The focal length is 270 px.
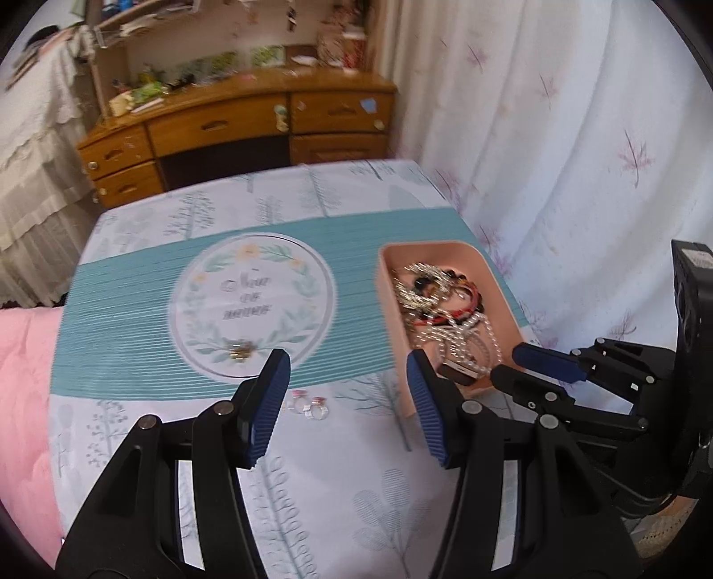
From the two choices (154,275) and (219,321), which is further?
(154,275)

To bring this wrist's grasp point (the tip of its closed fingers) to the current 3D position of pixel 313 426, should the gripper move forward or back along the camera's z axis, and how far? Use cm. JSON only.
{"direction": "forward", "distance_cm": 9.5}

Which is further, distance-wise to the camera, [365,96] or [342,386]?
[365,96]

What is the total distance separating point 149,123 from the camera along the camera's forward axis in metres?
0.62

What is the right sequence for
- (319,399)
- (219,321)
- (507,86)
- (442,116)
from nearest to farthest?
(319,399) → (219,321) → (507,86) → (442,116)

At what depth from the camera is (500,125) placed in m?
0.40

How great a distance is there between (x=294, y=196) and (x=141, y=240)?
0.888 ft

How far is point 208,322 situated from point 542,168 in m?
0.56

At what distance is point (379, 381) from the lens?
0.844 feet

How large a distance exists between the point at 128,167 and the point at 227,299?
2.983 ft

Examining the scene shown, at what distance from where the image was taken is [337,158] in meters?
0.94

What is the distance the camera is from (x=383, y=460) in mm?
209

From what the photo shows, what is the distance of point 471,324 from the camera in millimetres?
272

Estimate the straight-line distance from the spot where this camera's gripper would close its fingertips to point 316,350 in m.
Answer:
0.15

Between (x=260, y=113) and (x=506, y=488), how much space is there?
1.03m

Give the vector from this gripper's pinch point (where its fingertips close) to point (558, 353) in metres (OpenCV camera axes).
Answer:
(0.142, 0.015, 0.010)

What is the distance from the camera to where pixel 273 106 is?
0.73 m

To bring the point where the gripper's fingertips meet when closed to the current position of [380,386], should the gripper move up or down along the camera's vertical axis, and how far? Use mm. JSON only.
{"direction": "down", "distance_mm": 71}

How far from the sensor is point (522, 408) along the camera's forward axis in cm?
23.9

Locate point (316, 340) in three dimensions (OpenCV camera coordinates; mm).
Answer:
(-35, 63, 280)

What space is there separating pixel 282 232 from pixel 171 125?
73.1cm

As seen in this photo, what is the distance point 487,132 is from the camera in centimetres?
46.5

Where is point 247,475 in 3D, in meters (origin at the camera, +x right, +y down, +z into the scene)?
(-0.092, 0.178, 0.189)

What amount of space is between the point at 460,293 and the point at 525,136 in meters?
0.33

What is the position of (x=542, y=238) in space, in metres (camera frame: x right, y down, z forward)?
(0.315, -0.067, 0.364)

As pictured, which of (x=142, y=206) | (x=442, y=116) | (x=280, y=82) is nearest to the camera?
(x=142, y=206)

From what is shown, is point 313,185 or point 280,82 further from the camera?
point 280,82
